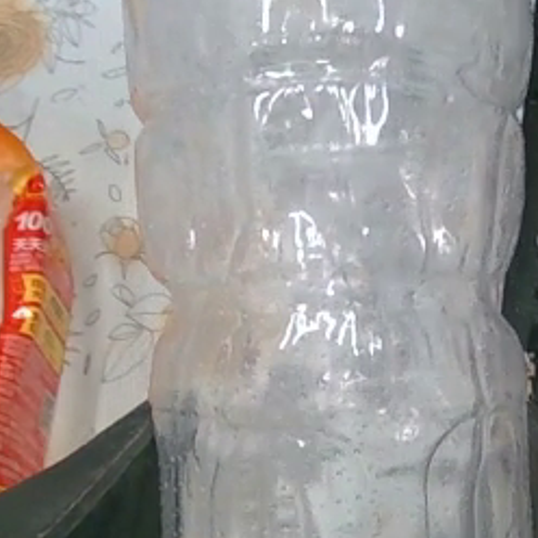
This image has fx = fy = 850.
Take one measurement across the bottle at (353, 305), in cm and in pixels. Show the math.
Real span ≈ 4.2 cm
Edges: (173, 312), (498, 301)
Span in pixels = √((498 − 173)² + (312 − 301)²) = 325 px
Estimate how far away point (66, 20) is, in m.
0.38
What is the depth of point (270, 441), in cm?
10.1
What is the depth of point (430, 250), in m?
0.10
